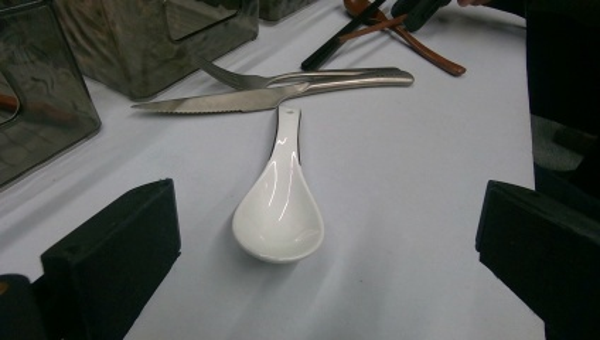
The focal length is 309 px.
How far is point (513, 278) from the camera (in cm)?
7.0
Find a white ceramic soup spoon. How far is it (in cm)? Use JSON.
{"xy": [277, 213], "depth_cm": 15.5}
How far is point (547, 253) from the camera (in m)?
0.062
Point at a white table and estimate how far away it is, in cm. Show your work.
Pixel: (395, 197)
Endpoints: (36, 172), (532, 172)
Size in the image = 532 − 36 = 496 px
True size ≈ 31.5 cm
Distance from the camera = focal length × true size / size in the image = 309 × 31.5 / 496 = 19.6 cm
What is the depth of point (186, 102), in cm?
21.1
